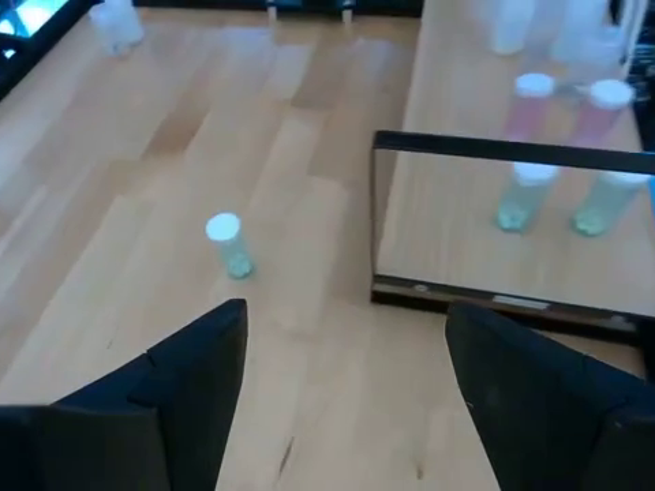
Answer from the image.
In the camera's view, which direction should the gripper travel to reach the white-capped round bottle at x=616, y=188, left or right? right
To approach the white-capped round bottle at x=616, y=188 from its side facing toward the gripper, should you come in from the right or left, in the camera's view? left
